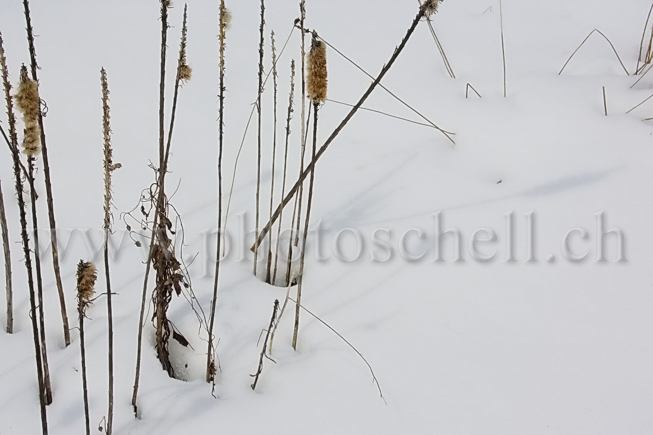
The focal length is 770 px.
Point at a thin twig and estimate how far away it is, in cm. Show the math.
Position in the image: (348, 343)
Opposite edges: (291, 298), (384, 401)
Size in the image = √((384 − 291)² + (401 − 298)²) = 139 px
Real size ≈ 21.5 cm
Distance from the camera = focal length × real size ÷ size in the image = 770 × 21.5 ÷ 139 = 119.1 cm
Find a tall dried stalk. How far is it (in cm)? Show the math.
Position in the image: (31, 150)
Opposite edges: (24, 64), (47, 403)
Size in the image = √((47 − 24)² + (403 − 64)²) = 340 px
Real size ≈ 42.0 cm
Distance from the camera = focal length × real size ÷ size in the image = 770 × 42.0 ÷ 340 = 95.1 cm
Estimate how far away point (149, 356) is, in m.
1.21
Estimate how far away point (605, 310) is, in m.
1.31
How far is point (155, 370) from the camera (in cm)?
119.8
